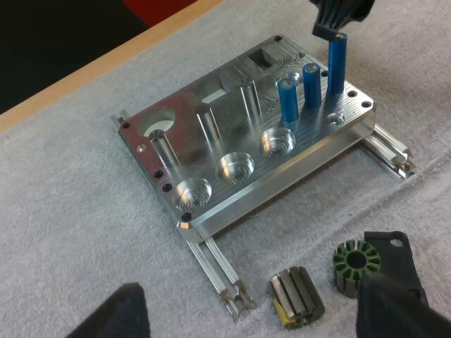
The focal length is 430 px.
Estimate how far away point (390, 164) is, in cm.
43.9
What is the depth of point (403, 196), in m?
0.430
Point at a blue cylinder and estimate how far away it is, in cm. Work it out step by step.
Position in the image: (339, 74)
Endpoints: (327, 63), (345, 64)
Size in pixels = sqrt((345 - 327)**2 + (64 - 63)**2) = 18 px
Physical size ~ 1.7 cm
Depth = focal length * physical size / size in pixels = 430 * 1.7 / 18 = 40.6 cm
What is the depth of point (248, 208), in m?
0.428
